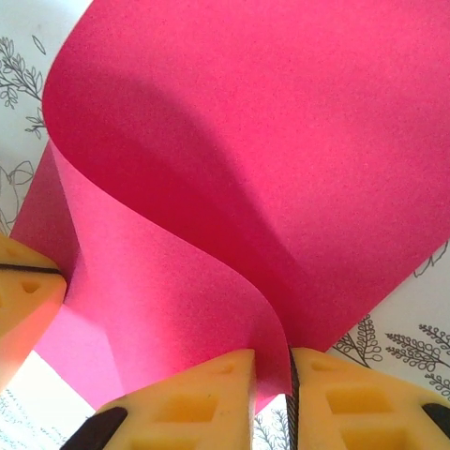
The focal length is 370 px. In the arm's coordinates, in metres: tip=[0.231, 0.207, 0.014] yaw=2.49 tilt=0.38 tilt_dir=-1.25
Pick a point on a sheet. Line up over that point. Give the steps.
Sheet: at (321, 140)
Where the gripper would land: (272, 364)
Offset right in the picture ≈ 0.011 m
Offset up in the picture ≈ 0.055 m
Picture right, in the arm's axes = (cos(yaw), sin(yaw)) = (cos(2.49), sin(2.49)) = (-0.795, 0.606)
Picture up, in the arm's axes = (-sin(yaw), cos(yaw)) = (-0.606, -0.795)
Move = offset right × picture right + offset up × picture up = 0.011 × (-0.795, 0.606) + 0.055 × (-0.606, -0.795) = (-0.042, -0.037) m
Goal = tip + move = (0.231, 0.207) + (-0.042, -0.037) = (0.189, 0.170) m
Distance to move = √((-0.042)² + (-0.037)²) = 0.056 m
Lined up to begin with (within 0.02 m)? 0.056 ≥ 0.02, so no
